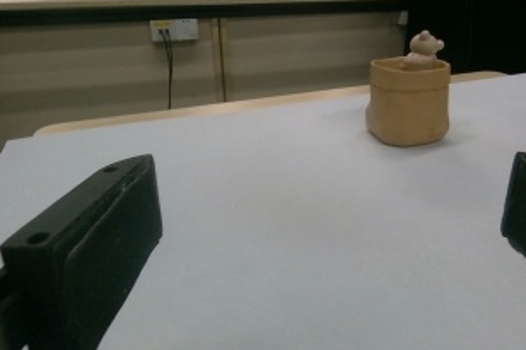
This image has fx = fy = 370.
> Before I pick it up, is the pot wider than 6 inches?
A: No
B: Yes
A
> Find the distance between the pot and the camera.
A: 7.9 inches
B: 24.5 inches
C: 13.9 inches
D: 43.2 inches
C
